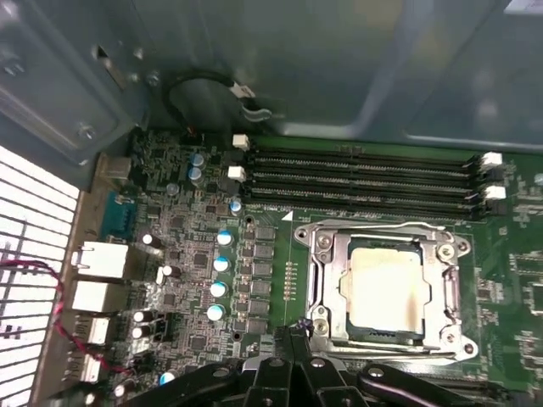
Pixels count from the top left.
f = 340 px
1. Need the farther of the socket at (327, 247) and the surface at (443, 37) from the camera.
I think the socket at (327, 247).
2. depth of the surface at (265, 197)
Close to 21 cm.
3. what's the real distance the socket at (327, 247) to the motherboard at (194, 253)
8 cm or so.
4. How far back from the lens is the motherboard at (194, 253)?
The motherboard at (194, 253) sits about 20 cm away.
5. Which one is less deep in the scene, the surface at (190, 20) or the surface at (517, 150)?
That's the surface at (190, 20).
